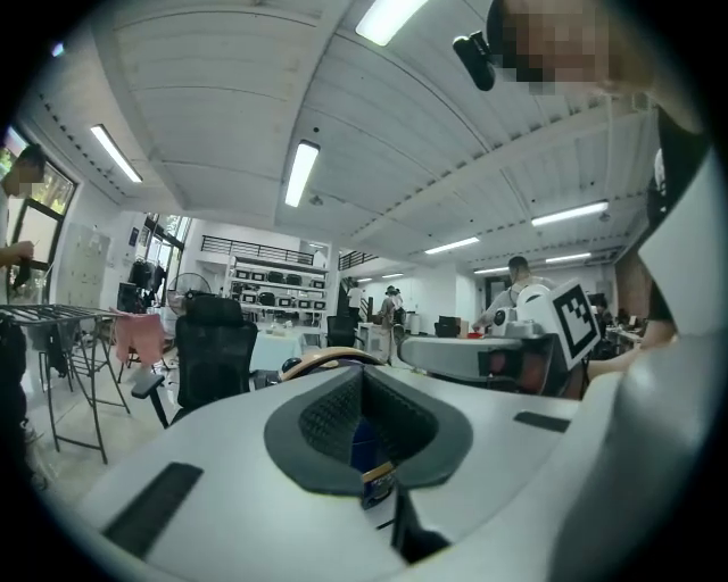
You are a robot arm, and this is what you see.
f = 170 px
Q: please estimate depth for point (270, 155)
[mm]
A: 1612
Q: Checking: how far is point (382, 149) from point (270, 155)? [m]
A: 1.33
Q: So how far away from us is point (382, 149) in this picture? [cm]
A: 162
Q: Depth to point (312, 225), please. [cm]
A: 364
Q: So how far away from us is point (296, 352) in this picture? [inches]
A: 82
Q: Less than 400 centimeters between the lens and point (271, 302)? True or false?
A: true
